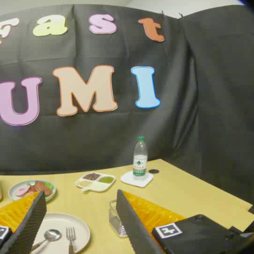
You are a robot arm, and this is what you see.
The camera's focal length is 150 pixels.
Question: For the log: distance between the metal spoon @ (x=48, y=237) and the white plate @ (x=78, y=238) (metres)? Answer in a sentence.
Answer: Going straight from the metal spoon @ (x=48, y=237) to the white plate @ (x=78, y=238) covers 0.081 m.

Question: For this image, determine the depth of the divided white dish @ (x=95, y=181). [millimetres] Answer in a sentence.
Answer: From the lens, the divided white dish @ (x=95, y=181) is about 655 mm away.

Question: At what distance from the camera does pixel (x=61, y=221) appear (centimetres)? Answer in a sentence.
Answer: Looking through the camera, pixel (x=61, y=221) is about 34.6 cm away.

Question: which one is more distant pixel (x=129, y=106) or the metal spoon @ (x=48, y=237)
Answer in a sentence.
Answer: Checking pixel (x=129, y=106) against the metal spoon @ (x=48, y=237), the farther from the camera turns out to be pixel (x=129, y=106).

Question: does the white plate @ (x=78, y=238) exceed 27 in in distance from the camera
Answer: No.

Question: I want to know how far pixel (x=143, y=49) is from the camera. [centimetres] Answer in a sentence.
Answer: The camera sees pixel (x=143, y=49) at a depth of 92.1 cm.

